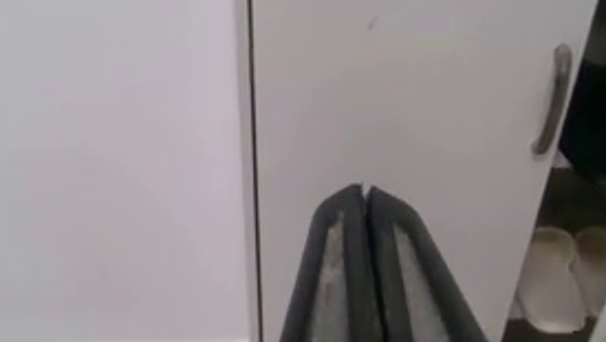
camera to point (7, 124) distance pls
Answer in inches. About 33.0 inches.
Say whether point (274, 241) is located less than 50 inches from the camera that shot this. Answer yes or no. yes
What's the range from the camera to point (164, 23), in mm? The depth is 779 millimetres.
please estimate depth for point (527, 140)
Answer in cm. Depth: 56.1 centimetres.
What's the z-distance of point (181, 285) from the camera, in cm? It's roughly 100.1 centimetres from the lens.
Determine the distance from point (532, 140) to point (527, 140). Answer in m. It's about 0.004 metres.
